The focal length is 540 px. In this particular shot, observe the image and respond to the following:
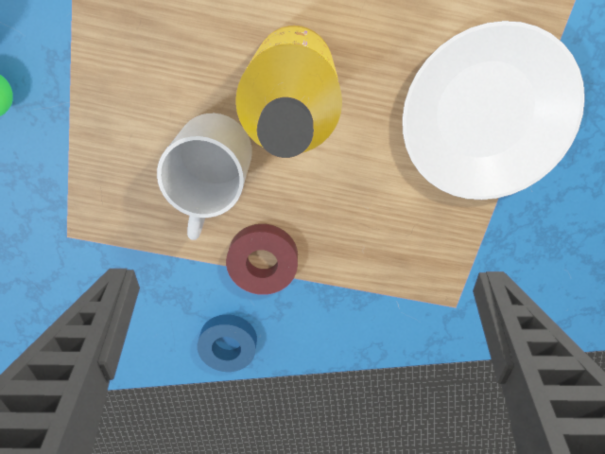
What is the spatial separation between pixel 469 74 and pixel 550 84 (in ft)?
0.231

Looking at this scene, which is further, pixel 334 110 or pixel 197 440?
pixel 197 440

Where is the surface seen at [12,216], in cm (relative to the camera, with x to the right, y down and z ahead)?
(-29.0, -1.1, 54.4)

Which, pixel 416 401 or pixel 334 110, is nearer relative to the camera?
pixel 334 110

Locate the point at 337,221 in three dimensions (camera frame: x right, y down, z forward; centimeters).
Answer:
(3.5, -0.5, 54.2)

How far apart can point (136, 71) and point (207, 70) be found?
0.206 ft

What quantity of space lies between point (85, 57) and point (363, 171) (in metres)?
0.269

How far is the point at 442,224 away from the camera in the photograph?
543 millimetres

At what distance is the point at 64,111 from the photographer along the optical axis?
0.498 m

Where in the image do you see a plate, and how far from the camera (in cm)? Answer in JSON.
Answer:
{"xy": [492, 110], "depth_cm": 48.9}

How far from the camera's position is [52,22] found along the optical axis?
1.527 feet

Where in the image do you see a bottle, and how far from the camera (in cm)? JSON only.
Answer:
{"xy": [288, 82], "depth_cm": 30.9}

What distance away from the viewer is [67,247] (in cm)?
55.9

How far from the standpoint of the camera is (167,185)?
45.7 cm

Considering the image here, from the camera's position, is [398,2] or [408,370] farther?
[408,370]

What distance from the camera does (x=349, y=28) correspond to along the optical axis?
1.525 feet

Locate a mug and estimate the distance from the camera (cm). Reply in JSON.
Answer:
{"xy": [205, 168], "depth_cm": 51.6}

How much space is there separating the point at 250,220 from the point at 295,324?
133 mm

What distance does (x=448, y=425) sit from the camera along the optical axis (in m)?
1.649

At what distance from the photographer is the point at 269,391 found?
1.598 m
